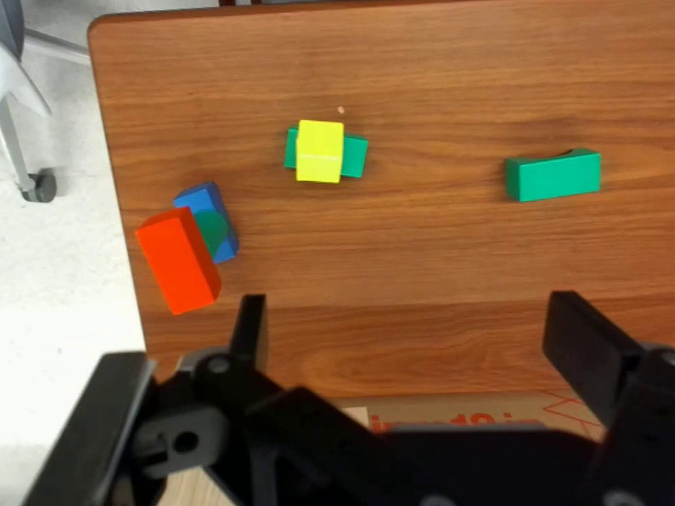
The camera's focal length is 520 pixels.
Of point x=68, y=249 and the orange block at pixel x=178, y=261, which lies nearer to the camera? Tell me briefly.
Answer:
The orange block at pixel x=178, y=261, I think.
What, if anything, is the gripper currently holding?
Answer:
Nothing; it is empty.
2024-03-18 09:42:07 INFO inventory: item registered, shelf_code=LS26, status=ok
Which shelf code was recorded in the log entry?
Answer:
The recorded shelf code was LS26.
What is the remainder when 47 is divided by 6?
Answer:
The remainder is 5.
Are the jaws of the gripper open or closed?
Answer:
Open.
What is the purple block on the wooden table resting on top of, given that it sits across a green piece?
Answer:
The block resting across a green piece is yellow, not purple.
